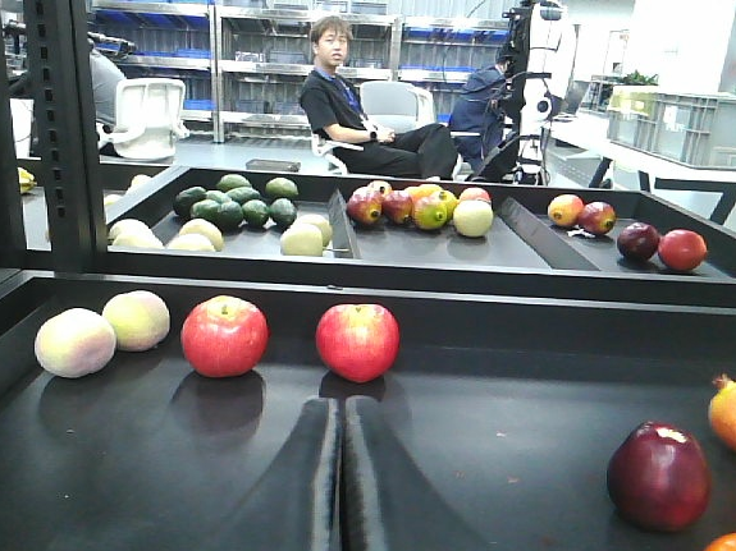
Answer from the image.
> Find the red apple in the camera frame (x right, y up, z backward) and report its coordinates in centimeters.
(1.8, -5.5, -71.0)
